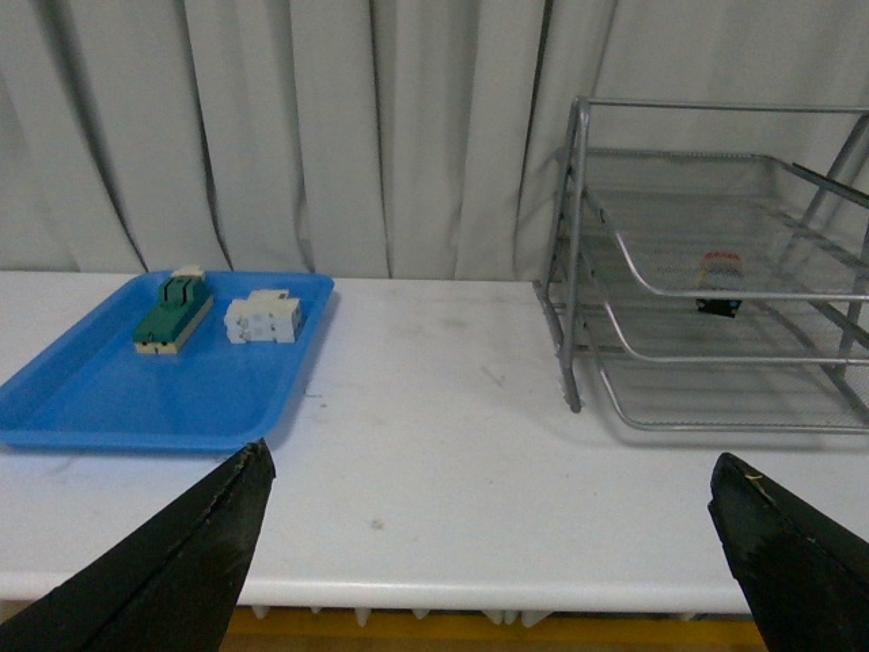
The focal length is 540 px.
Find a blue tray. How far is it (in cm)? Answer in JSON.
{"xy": [151, 374], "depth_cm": 56.1}
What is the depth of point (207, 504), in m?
0.079
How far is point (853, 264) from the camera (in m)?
0.501
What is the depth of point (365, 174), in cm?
66.1
